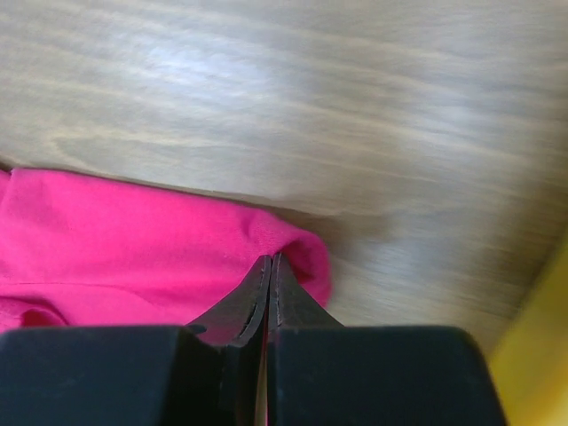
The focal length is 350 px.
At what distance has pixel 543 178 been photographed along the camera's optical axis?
142 millimetres

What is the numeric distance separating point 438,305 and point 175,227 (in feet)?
0.451

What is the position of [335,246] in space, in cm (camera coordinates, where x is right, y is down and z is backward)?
(2.4, 1.5, -17.1)

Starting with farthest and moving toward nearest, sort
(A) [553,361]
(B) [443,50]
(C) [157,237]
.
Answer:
(C) [157,237] → (B) [443,50] → (A) [553,361]

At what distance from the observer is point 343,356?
3.2 centimetres

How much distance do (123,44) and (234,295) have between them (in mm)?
134

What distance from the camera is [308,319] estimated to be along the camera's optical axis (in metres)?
0.080

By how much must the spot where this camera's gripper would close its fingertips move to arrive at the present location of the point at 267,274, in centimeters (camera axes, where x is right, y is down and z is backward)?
(-0.1, 0.0, 3.2)

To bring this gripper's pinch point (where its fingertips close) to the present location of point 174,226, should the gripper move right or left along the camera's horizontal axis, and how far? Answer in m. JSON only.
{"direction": "left", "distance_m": 0.053}

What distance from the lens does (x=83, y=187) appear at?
18.8cm

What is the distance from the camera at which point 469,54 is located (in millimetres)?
133

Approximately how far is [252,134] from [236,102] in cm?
1.6

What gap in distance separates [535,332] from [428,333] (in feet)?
0.460

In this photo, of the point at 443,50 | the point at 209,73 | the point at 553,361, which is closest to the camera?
the point at 553,361

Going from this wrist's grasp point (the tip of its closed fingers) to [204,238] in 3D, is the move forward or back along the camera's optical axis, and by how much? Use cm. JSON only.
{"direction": "forward", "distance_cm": 3.0}

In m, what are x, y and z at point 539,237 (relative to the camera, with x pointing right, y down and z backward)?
(0.109, 0.009, -0.149)

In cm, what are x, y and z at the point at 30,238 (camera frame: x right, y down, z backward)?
(-14.8, 1.3, -20.1)

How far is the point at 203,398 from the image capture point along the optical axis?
42mm

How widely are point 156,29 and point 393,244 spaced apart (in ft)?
0.479

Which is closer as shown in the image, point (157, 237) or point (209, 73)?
point (209, 73)

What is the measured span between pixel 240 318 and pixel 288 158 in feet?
0.314

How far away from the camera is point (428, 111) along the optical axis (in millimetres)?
143

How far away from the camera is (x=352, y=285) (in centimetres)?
17.6

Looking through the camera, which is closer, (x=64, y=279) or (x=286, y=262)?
(x=286, y=262)

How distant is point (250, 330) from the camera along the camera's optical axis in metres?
0.073

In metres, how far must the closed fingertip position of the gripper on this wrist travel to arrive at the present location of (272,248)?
0.021
